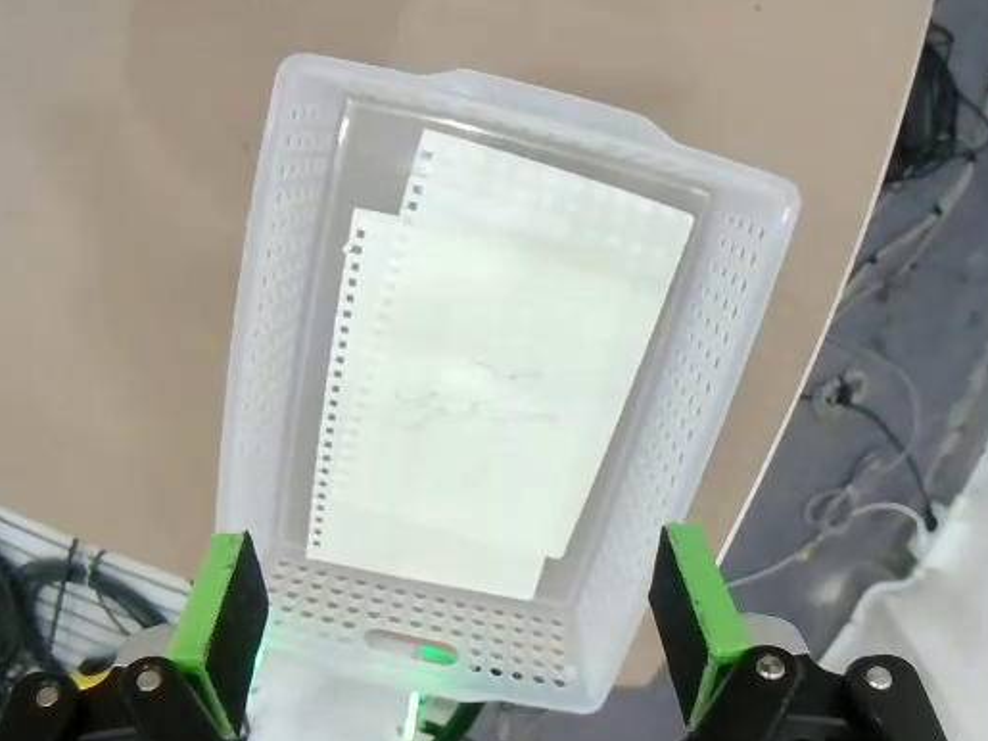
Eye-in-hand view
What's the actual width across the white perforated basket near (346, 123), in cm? 21.2 cm
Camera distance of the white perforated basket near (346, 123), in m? 0.317 m
